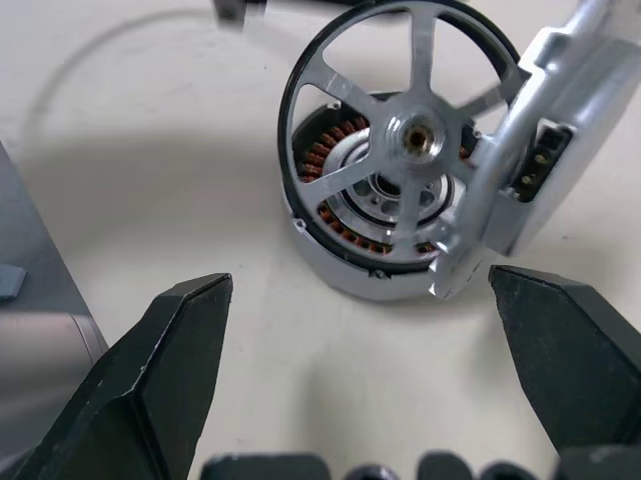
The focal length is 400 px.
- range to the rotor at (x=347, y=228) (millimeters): 161
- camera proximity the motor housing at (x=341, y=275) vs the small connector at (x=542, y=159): small connector
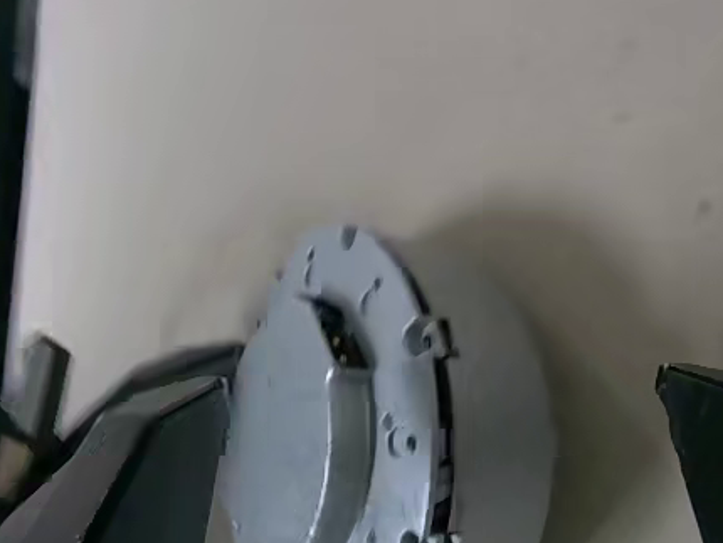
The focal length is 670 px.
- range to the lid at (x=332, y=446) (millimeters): 122
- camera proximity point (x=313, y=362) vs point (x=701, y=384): point (x=701, y=384)
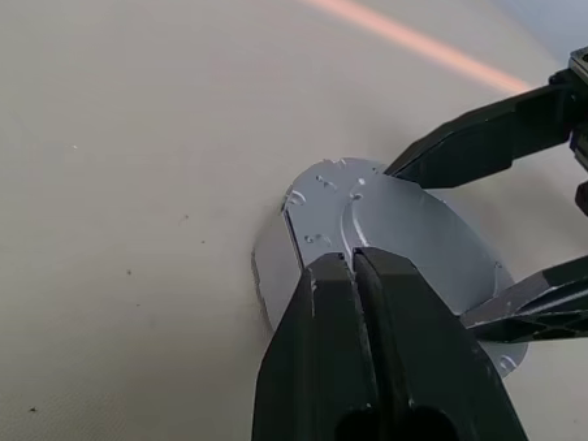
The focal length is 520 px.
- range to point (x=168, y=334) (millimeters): 145
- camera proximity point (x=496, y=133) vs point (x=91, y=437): point (x=91, y=437)
